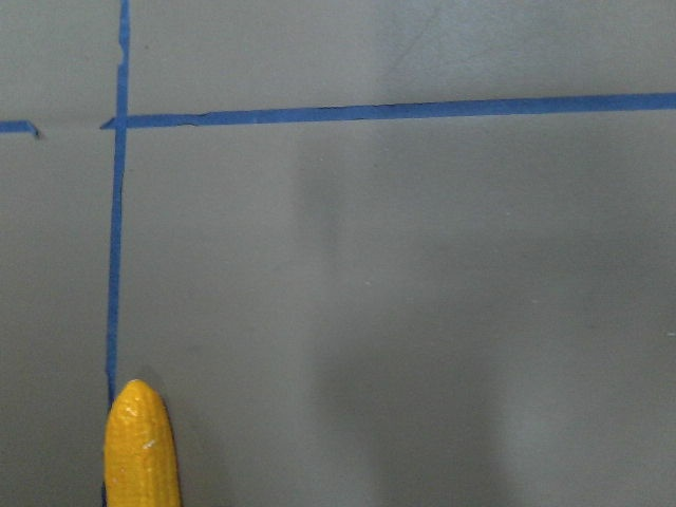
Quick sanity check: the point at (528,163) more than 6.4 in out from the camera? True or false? True.
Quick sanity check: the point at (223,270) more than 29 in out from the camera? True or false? False.
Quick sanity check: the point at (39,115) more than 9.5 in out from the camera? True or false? True.
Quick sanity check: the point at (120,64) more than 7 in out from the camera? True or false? True.
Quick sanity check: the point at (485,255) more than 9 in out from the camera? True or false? True.
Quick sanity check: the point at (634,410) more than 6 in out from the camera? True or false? True.
